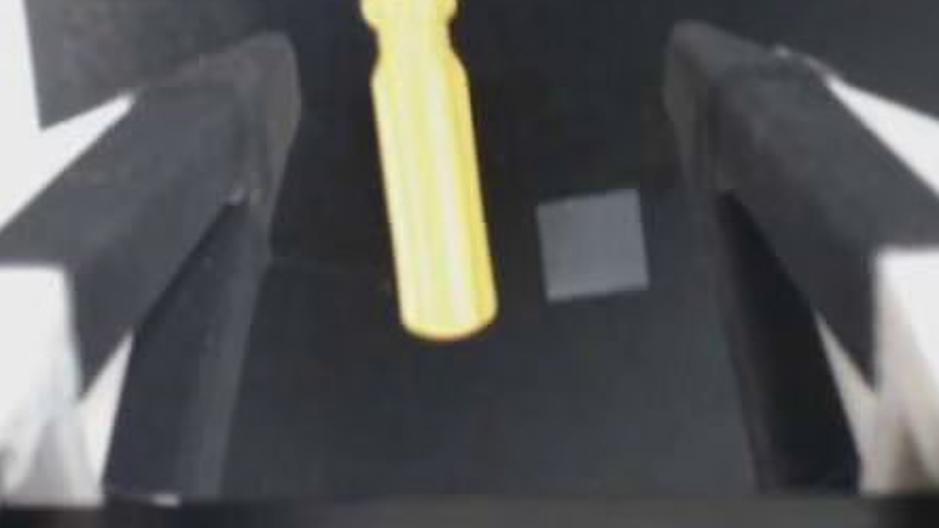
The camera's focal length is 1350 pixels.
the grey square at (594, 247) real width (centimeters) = 2.1
